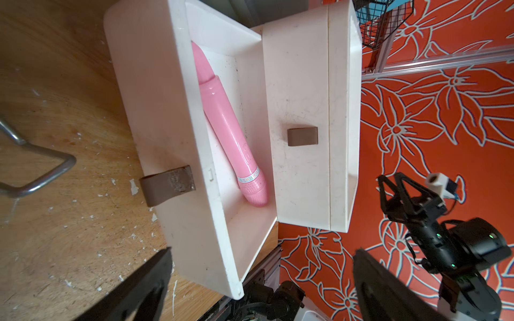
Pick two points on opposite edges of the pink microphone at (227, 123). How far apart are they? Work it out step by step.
Actual size: about 3.4 cm
Opposite edges: (213, 131), (237, 119)
Size in the image = sqrt((237 - 213)^2 + (131 - 119)^2) = 27 px
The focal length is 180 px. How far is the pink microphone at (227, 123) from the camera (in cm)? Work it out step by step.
Depth = focal length * actual size / size in the image = 180 * 3.4 / 27 = 22.7 cm
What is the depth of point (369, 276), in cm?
7.6
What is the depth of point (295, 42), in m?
0.21
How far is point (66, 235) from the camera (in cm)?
17.3
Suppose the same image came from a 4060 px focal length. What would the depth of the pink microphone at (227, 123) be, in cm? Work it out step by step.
Depth = focal length * actual size / size in the image = 4060 * 3.4 / 27 = 511.3 cm
